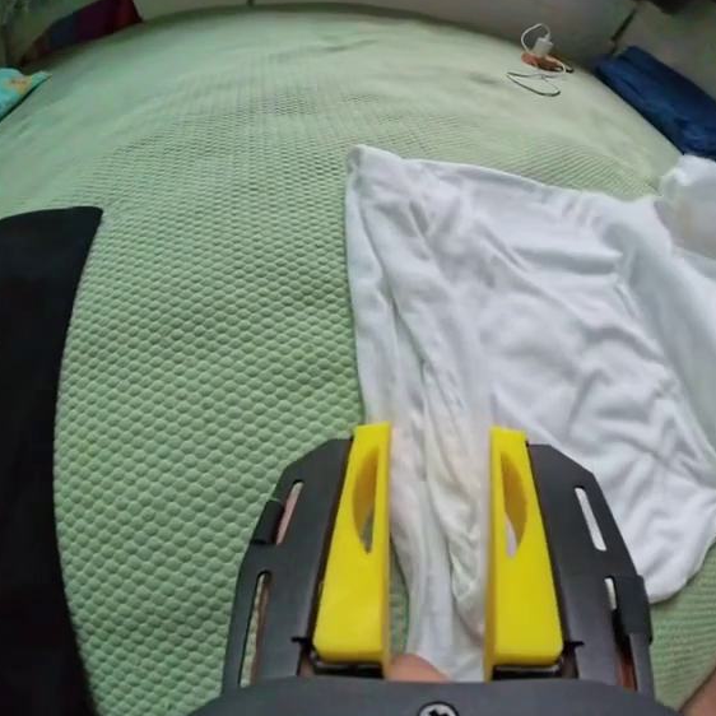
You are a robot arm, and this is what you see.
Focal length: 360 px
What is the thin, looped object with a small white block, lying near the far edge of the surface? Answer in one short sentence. It looks like a charger with a cable.
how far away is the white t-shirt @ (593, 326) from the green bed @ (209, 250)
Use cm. About 33.6 cm
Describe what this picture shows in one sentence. A gripper with two yellow fingers is held over a white piece of cloth on a textured green bed cover, with a black item to the left and a cable near the far edge.
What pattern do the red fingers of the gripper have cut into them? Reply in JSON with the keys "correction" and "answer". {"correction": "The gripper's fingers are yellow, not red.", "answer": "Each yellow finger has a curved opening cut into it."}
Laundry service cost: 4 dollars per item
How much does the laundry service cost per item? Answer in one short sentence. It costs 4 dollars per item.
